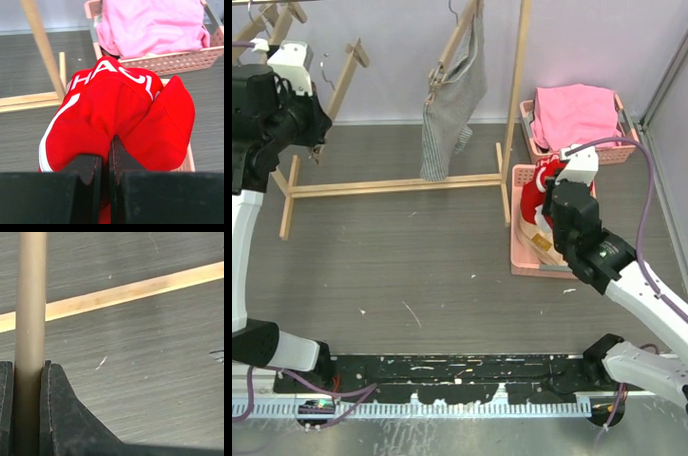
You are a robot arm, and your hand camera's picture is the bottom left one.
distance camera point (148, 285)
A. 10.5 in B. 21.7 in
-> B. 21.7 in
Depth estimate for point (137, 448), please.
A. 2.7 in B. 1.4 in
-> B. 1.4 in
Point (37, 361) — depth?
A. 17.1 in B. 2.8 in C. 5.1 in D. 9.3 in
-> C. 5.1 in
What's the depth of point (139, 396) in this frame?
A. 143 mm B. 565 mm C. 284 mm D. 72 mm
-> B. 565 mm
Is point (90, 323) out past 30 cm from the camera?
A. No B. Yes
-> B. Yes
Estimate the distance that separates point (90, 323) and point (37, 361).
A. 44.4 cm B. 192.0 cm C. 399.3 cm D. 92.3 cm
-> A. 44.4 cm
